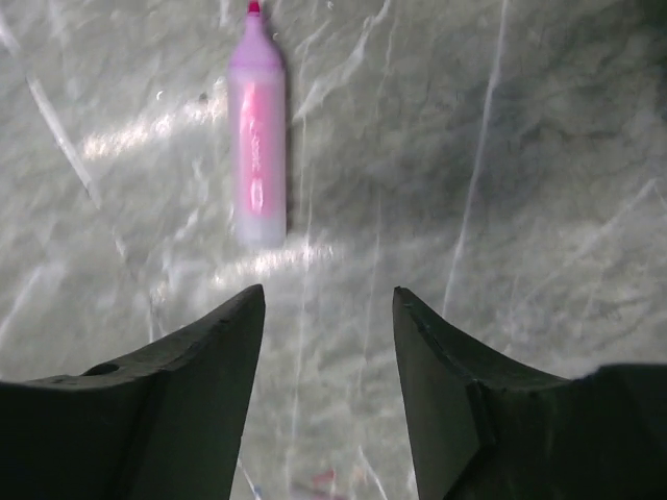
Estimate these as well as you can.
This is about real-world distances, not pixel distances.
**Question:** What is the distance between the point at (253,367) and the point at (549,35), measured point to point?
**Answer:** about 6.9 inches

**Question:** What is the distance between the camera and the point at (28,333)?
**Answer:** about 8.8 inches

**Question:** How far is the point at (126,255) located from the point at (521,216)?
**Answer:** about 7.7 inches

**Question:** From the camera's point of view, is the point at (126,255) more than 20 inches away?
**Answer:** no

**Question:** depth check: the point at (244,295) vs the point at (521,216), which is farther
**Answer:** the point at (521,216)

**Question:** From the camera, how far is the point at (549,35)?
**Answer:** about 6.6 inches

